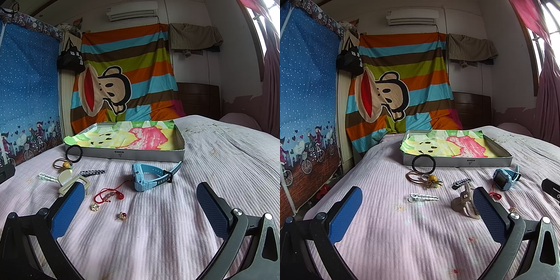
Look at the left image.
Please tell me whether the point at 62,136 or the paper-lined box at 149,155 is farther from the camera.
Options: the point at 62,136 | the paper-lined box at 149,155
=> the point at 62,136
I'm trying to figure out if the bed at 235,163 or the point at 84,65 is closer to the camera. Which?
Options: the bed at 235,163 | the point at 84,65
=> the bed at 235,163
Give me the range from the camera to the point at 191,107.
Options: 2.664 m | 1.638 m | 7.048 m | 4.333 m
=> 1.638 m
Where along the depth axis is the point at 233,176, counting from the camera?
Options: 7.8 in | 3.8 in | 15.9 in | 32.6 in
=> 7.8 in
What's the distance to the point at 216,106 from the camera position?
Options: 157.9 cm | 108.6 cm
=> 157.9 cm
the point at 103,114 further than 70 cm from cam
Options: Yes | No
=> Yes
